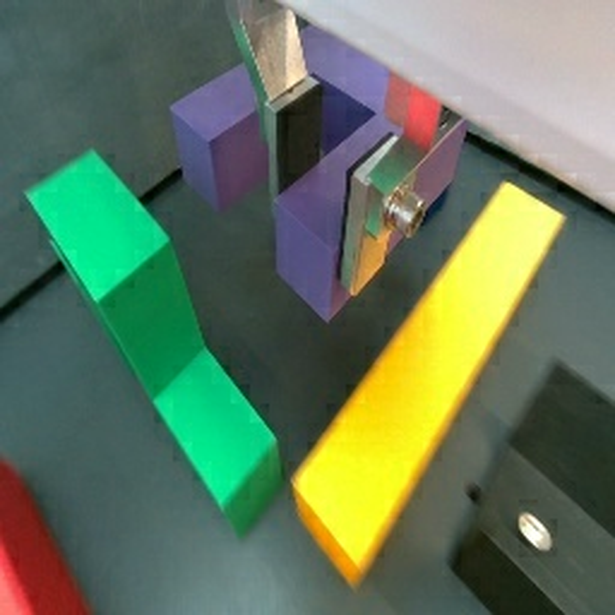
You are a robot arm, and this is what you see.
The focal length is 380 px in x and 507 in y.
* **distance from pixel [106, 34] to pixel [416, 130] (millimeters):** 265
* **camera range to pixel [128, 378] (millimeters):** 226
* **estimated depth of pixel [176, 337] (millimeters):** 162
